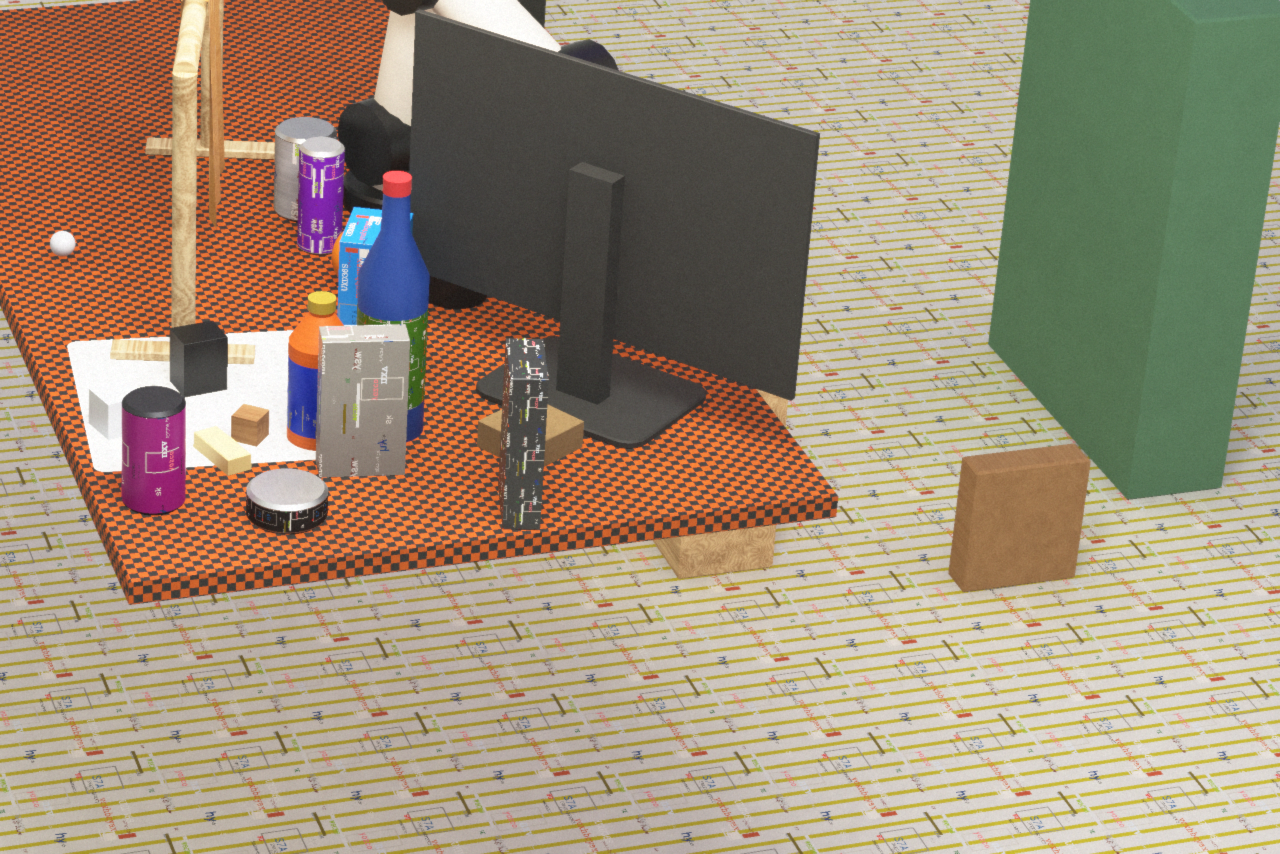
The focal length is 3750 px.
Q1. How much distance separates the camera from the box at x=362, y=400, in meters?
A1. I'd estimate 3.95 m.

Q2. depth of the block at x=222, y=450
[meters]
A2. 3.98 m or so.

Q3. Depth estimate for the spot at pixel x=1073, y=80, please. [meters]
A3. 5.76 m, roughly.

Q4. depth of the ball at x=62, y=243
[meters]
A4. It's roughly 4.38 m from the lens.

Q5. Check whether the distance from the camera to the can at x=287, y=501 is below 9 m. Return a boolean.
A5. true

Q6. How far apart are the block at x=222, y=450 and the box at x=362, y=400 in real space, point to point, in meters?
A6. approx 0.16 m

